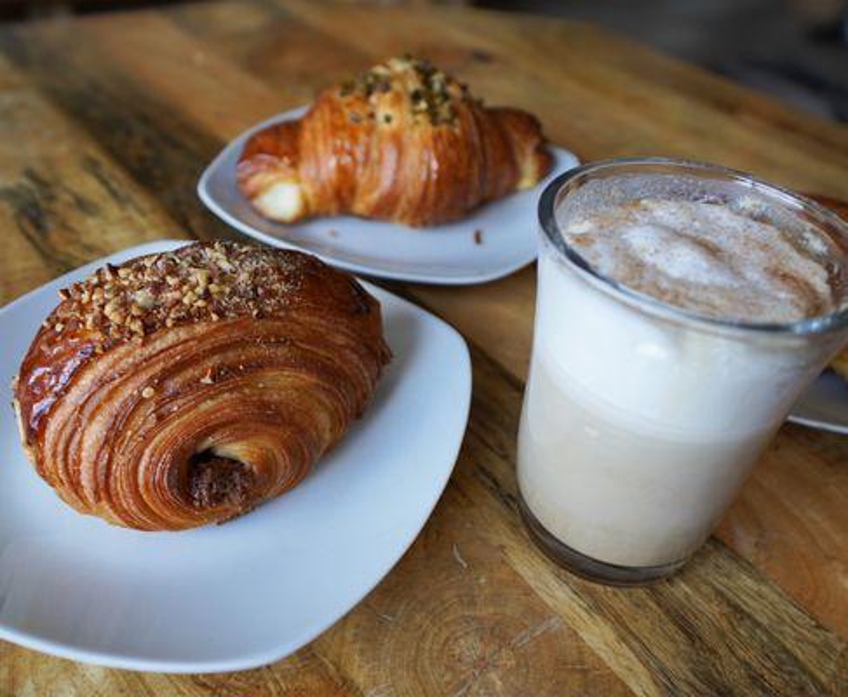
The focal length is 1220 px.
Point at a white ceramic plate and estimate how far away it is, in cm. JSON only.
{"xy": [392, 237], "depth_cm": 54.9}
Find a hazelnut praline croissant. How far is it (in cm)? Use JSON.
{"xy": [195, 382], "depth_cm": 36.6}
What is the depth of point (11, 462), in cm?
38.9
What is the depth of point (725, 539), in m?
0.393
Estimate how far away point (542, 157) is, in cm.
58.0
